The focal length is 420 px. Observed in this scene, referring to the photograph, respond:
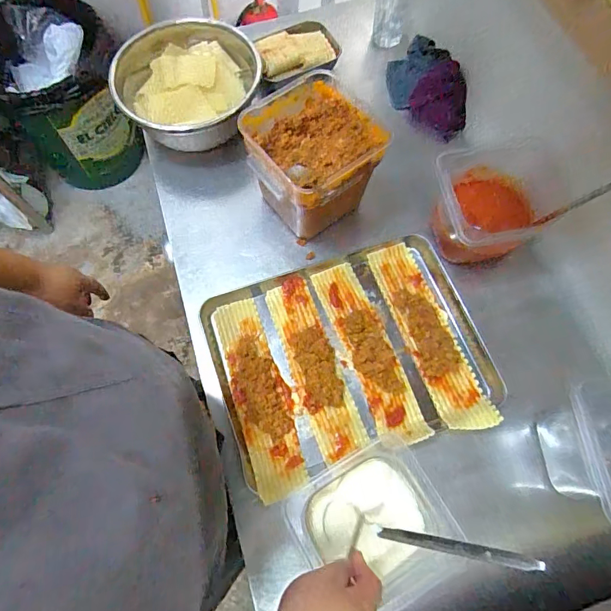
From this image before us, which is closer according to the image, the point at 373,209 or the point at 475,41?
the point at 475,41

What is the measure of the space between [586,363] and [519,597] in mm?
343

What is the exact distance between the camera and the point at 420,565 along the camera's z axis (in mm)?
533

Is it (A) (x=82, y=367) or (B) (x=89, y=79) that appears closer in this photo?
(A) (x=82, y=367)

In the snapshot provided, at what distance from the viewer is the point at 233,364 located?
654mm

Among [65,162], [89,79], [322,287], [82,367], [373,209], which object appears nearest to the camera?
[82,367]

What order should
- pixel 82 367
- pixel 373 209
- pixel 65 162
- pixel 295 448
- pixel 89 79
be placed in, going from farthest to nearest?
pixel 65 162 → pixel 89 79 → pixel 373 209 → pixel 295 448 → pixel 82 367

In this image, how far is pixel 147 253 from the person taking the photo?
148.6cm

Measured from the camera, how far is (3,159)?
4.467 feet

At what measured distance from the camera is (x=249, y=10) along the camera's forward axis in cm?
139.0

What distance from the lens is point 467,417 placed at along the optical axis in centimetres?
62.1

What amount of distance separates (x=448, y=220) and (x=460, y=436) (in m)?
0.333

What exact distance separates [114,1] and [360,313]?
4.269 ft

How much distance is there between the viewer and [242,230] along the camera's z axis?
743mm

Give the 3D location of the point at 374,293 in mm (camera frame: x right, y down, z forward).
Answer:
(113, -21, 707)

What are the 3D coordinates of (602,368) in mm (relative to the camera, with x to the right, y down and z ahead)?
(445, 93, 662)

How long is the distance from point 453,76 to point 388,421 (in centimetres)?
62.6

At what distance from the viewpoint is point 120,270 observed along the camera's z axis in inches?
57.44

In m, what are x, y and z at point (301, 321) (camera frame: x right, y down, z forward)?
(-0.008, 0.025, 0.678)

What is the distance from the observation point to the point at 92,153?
1376mm

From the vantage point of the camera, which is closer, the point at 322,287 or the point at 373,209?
the point at 322,287

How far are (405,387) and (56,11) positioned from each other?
4.643 feet

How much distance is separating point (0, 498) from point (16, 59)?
152.1 cm
